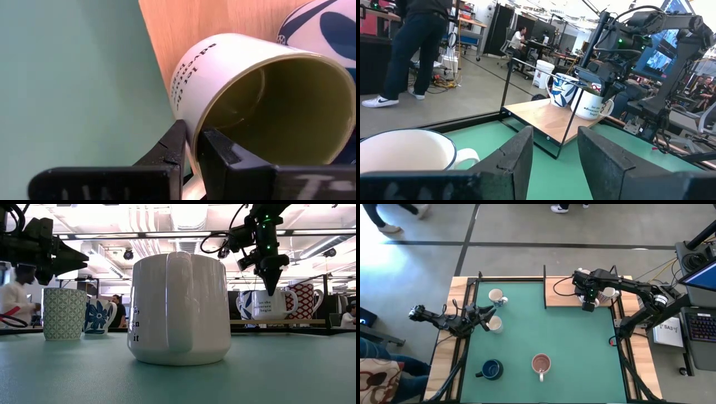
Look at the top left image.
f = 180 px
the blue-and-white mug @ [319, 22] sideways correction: 3.4 inches right
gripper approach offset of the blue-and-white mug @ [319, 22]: 1.6 inches
